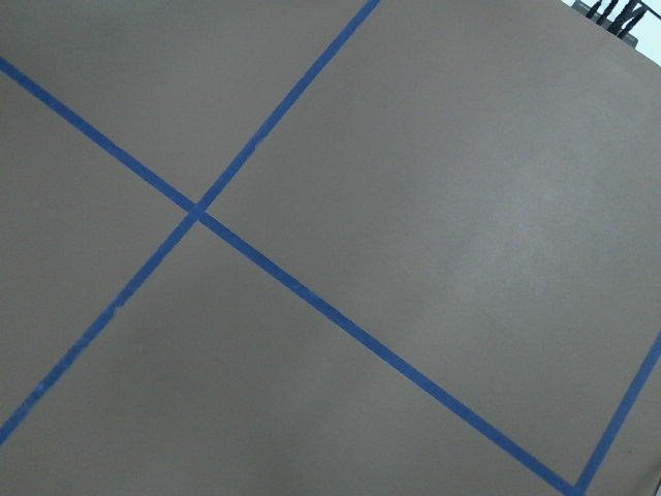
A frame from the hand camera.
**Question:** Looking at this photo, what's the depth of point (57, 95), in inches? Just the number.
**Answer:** 17

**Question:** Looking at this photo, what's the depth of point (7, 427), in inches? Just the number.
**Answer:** 14

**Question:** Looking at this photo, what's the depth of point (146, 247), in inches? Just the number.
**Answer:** 16

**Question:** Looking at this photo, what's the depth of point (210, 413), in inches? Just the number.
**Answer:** 15

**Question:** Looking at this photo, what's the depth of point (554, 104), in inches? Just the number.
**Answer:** 18

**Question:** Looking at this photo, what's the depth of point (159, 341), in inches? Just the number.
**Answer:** 15

